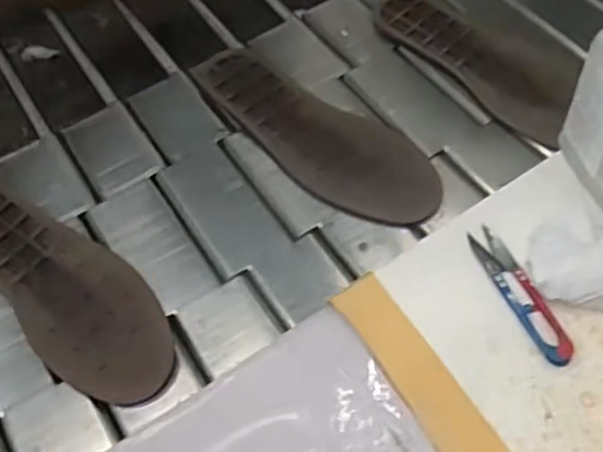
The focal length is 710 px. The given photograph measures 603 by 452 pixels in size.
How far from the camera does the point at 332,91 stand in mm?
647

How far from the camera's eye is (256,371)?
1.503 ft

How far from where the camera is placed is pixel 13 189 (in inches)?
23.55

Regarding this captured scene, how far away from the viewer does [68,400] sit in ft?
1.628

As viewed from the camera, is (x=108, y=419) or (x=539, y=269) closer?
(x=539, y=269)

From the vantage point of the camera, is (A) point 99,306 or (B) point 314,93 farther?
(B) point 314,93

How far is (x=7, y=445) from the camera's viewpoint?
19.09 inches

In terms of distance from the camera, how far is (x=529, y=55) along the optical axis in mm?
637

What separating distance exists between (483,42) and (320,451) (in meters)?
0.417

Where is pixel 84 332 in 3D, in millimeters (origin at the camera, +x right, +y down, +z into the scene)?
(-153, 75, 521)

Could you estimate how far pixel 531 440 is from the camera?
1.288ft

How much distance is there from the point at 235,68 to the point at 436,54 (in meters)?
0.183

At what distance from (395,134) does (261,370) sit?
0.235 metres

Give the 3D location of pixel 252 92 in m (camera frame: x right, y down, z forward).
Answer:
(-0.042, -0.118, 0.627)

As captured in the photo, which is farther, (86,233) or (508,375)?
(86,233)

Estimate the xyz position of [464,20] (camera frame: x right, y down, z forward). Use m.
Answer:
(0.157, -0.199, 0.668)

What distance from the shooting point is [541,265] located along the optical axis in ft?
1.432

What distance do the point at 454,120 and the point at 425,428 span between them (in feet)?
0.982

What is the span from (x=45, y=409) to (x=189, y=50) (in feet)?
1.970

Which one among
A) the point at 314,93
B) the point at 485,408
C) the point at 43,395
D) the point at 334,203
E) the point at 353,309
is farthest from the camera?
the point at 314,93

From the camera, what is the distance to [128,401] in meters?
0.493

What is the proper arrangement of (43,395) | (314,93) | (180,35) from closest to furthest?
1. (43,395)
2. (314,93)
3. (180,35)

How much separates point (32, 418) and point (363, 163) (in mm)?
301
